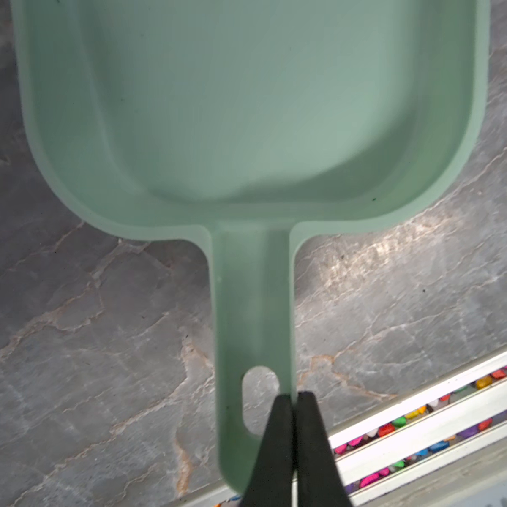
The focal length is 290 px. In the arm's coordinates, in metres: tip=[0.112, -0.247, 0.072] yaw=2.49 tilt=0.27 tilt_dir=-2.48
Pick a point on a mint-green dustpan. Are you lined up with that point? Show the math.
Mint-green dustpan: pixel (250, 110)
Going straight down, the gripper lands at: (284, 400)
Gap right in the image ~ -0.012 m
Gap up in the image ~ 0.099 m
Image right, in the arm's axes = (cos(yaw), sin(yaw)) = (cos(2.49), sin(2.49)) = (-0.795, 0.606)
Image up, in the arm's axes = (-sin(yaw), cos(yaw)) = (-0.606, -0.795)
Move = gap right * image right + gap up * image up = -0.012 * (-0.795, 0.606) + 0.099 * (-0.606, -0.795) = (-0.050, -0.086) m
Target = tip + move = (0.112, -0.247) + (-0.050, -0.086) = (0.062, -0.333) m
Length of the move = sqrt((-0.050)**2 + (-0.086)**2) = 0.099 m
Lined up (within 0.02 m)? 0.099 >= 0.02, so no
